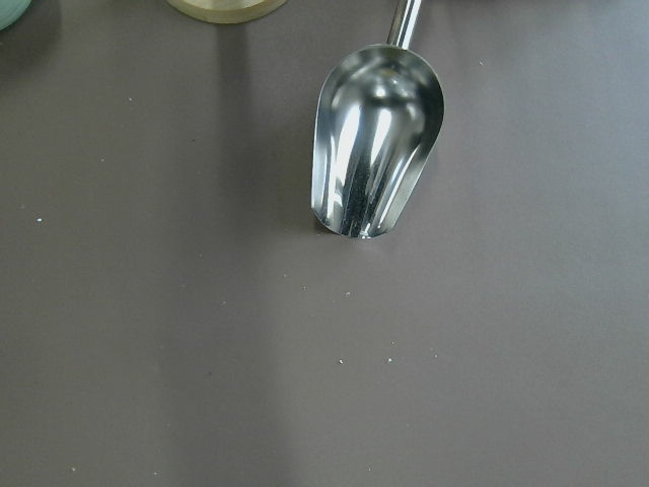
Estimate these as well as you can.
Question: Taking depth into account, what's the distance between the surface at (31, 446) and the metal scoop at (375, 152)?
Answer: Around 14.3 inches, point to point.

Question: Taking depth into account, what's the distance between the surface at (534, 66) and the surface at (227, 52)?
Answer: Around 10.5 inches, point to point.

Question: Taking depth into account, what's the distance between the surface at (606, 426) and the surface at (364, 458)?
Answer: Around 7.9 inches, point to point.

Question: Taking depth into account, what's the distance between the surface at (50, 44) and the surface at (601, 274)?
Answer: Around 20.1 inches, point to point.

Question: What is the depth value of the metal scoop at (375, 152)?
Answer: The camera is 14.7 inches from the metal scoop at (375, 152).

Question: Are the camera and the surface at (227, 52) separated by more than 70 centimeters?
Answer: no

